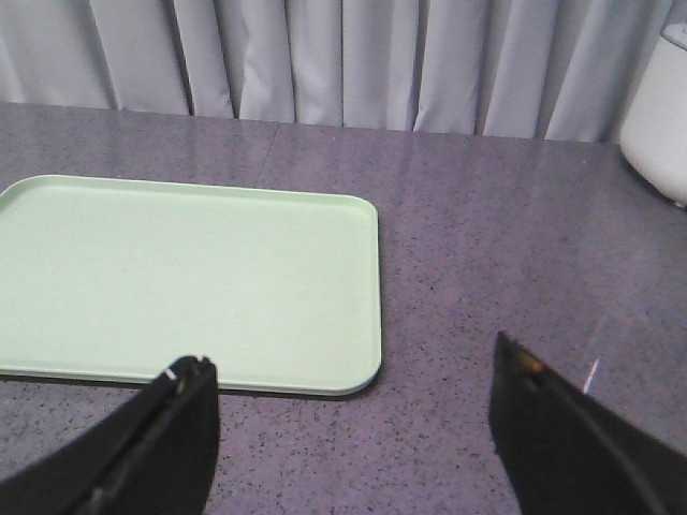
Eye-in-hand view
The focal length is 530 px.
The tray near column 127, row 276 lies roughly 379 mm from the fingertips.
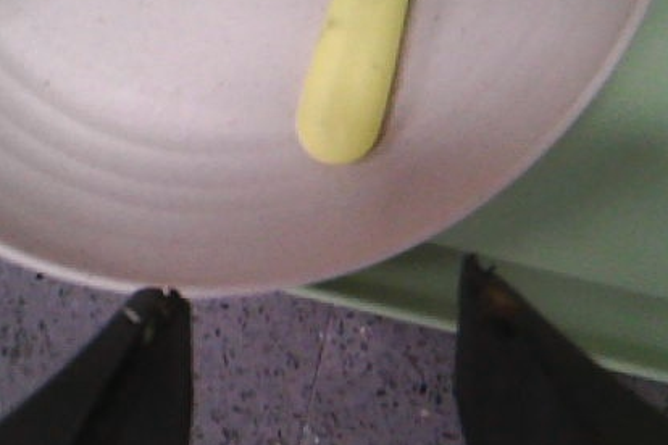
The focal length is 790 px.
The plate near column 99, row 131 lies roughly 118 mm from the fingertips.
